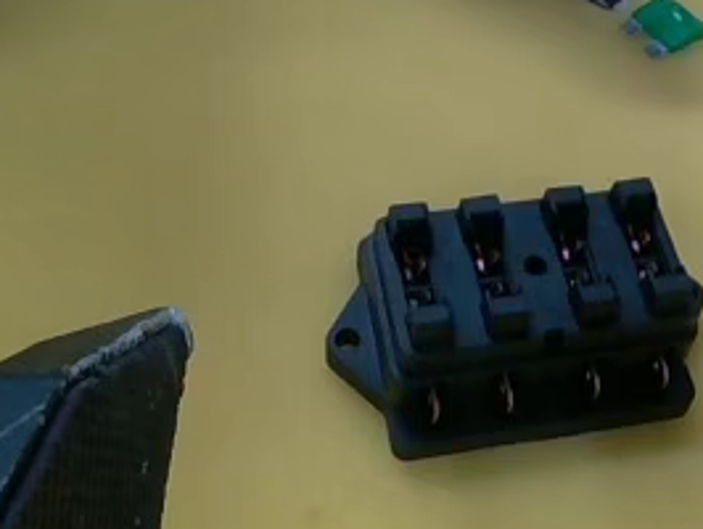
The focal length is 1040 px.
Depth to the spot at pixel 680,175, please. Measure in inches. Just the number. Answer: 10.0
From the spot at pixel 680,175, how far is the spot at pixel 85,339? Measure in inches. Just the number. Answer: 7.7
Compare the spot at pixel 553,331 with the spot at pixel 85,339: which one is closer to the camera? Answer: spot at pixel 85,339
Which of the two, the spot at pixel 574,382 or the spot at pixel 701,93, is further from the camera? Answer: spot at pixel 701,93
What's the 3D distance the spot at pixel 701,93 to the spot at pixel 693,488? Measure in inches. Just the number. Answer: 4.4
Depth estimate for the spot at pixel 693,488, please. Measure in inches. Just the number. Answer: 8.2
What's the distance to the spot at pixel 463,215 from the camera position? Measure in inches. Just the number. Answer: 8.2
